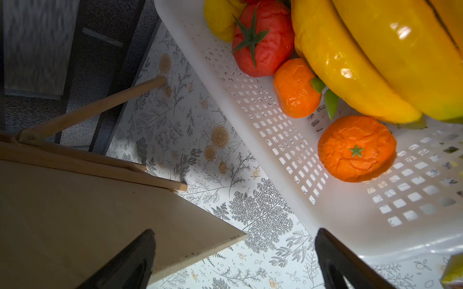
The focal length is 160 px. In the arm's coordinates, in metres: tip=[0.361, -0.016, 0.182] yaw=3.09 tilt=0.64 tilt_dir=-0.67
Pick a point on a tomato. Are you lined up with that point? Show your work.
Tomato: pixel (262, 45)
Where the gripper would land, going straight down: (295, 171)
Gap right in the image ≈ -0.023 m
Gap up in the image ≈ 0.141 m
Image right, in the arm's axes = (cos(yaw), sin(yaw)) = (cos(3.09), sin(3.09)) = (-0.999, 0.052)
Image up, in the arm's axes = (-sin(yaw), cos(yaw)) = (-0.052, -0.999)
Move = gap right × image right + gap up × image up = -0.023 × (-0.999, 0.052) + 0.141 × (-0.052, -0.999) = (0.016, -0.142) m
Target = tip + move = (0.361, -0.016) + (0.016, -0.142) = (0.377, -0.158) m
Length of the move = √(0.016² + (-0.142)²) = 0.143 m
Lined up (within 0.02 m)? 0.143 ≥ 0.02, so no
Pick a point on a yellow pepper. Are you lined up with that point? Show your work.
Yellow pepper: pixel (221, 10)
Where the gripper would land, going straight down: (295, 171)
Gap right in the image ≈ -0.072 m
Gap up in the image ≈ 0.184 m
Image right, in the arm's axes = (cos(yaw), sin(yaw)) = (cos(3.09), sin(3.09)) = (-0.999, 0.052)
Image up, in the arm's axes = (-sin(yaw), cos(yaw)) = (-0.052, -0.999)
Move = gap right × image right + gap up × image up = -0.072 × (-0.999, 0.052) + 0.184 × (-0.052, -0.999) = (0.062, -0.188) m
Target = tip + move = (0.361, -0.016) + (0.062, -0.188) = (0.423, -0.204) m
Length of the move = √(0.062² + (-0.188)²) = 0.198 m
Lined up (within 0.02 m)? 0.198 ≥ 0.02, so no
